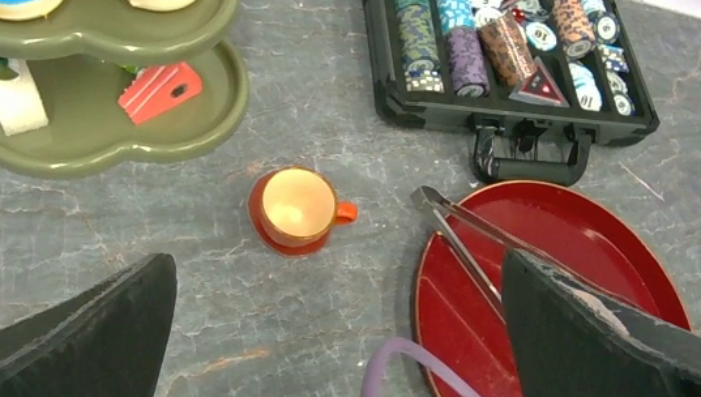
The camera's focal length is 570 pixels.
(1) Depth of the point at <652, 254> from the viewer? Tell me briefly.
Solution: In camera coordinates, the point at <652, 254> has a depth of 59.5 centimeters.
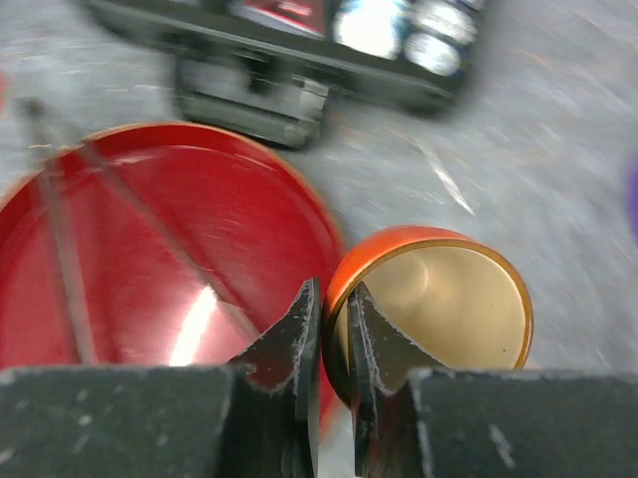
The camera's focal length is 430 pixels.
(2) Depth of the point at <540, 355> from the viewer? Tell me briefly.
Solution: In camera coordinates, the point at <540, 355> has a depth of 31.3 centimeters.
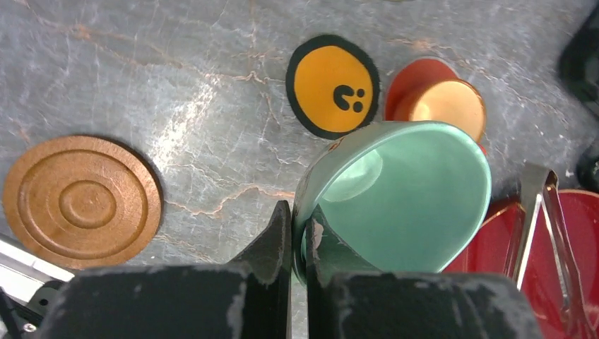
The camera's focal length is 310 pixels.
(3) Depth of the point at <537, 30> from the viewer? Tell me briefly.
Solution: In camera coordinates, the point at <537, 30> has a depth of 28.9 centimeters.
